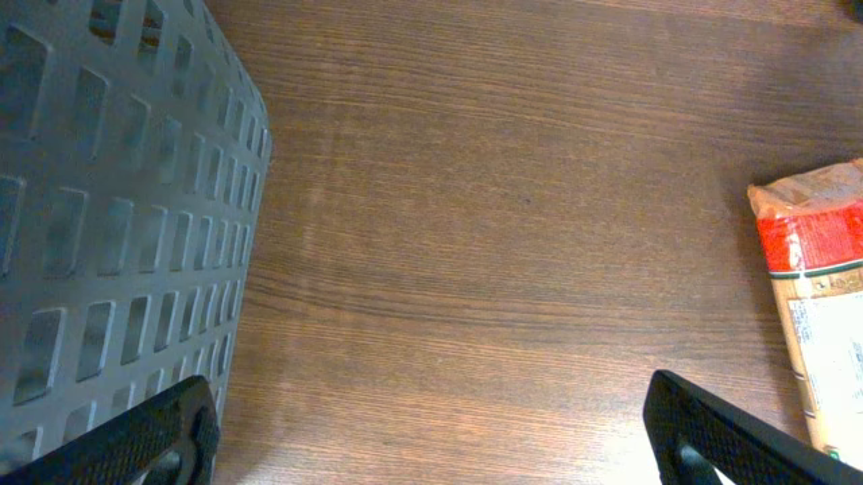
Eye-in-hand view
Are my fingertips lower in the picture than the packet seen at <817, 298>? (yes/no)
Yes.
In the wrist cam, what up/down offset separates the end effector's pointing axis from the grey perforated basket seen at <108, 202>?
Up: 1.3 cm.
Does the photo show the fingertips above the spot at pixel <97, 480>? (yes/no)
Yes.
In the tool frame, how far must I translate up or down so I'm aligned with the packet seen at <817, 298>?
Down: 9.6 cm.
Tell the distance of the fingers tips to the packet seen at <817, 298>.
About 34.1 cm.
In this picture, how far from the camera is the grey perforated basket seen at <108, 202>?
About 16.6 cm.
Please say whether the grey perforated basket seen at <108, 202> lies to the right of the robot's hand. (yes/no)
No.
